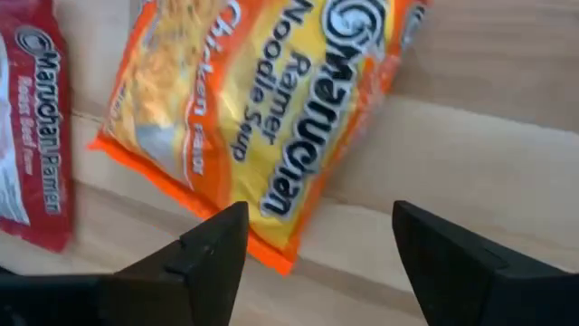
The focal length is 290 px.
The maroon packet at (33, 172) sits 17.9 centimeters from the gripper's fingertips.
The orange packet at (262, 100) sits 4.8 centimeters from the gripper's fingertips.
